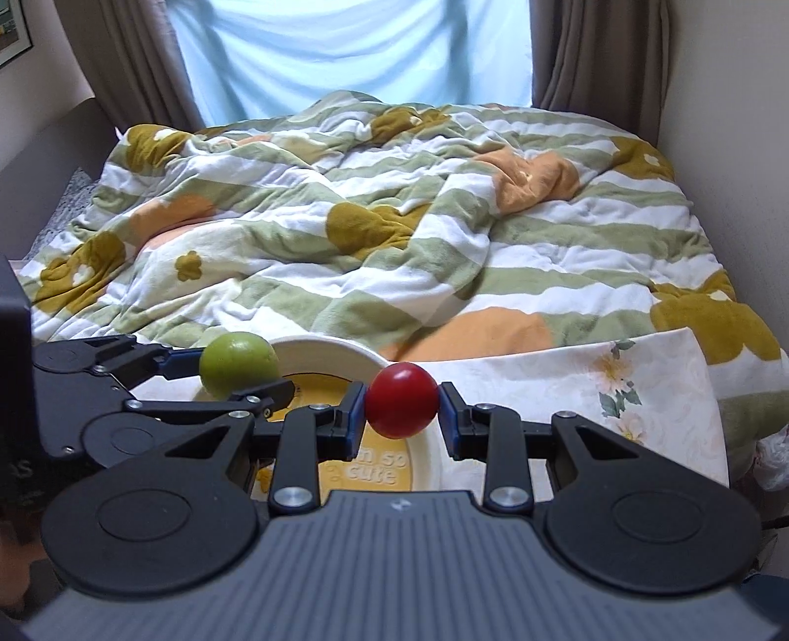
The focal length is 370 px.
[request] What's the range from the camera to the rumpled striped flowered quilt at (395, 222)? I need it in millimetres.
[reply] around 624 millimetres
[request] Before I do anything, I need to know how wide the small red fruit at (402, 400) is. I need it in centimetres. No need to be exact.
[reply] around 3 centimetres
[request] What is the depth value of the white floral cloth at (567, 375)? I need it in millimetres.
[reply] around 259 millimetres
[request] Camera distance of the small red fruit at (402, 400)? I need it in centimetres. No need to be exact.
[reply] around 13 centimetres
